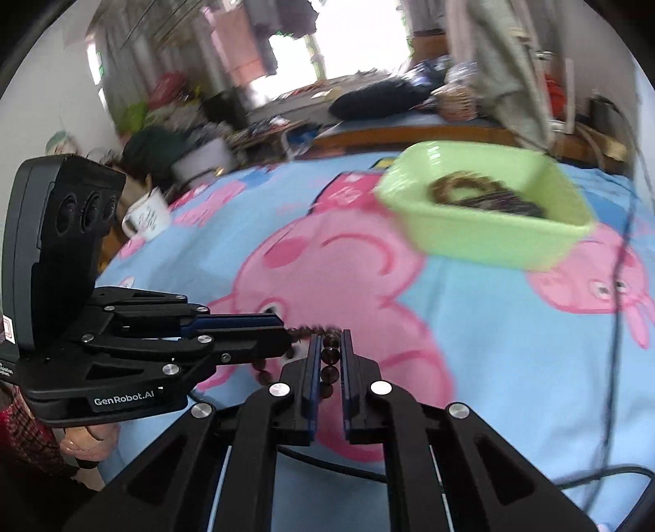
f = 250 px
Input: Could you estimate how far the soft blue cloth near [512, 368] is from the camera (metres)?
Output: 0.106m.
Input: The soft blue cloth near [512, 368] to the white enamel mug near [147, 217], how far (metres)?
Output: 0.590m.
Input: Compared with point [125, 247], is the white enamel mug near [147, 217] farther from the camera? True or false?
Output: False.
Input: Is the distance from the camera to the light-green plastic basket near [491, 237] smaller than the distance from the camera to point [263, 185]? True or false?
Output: True.
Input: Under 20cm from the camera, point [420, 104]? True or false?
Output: False.
